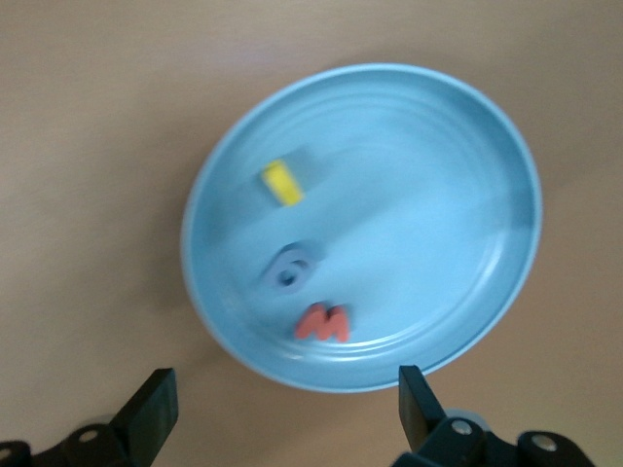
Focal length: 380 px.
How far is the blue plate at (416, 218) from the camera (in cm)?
20.2
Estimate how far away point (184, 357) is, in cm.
25.2
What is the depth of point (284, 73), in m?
0.189
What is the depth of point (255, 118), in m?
0.175
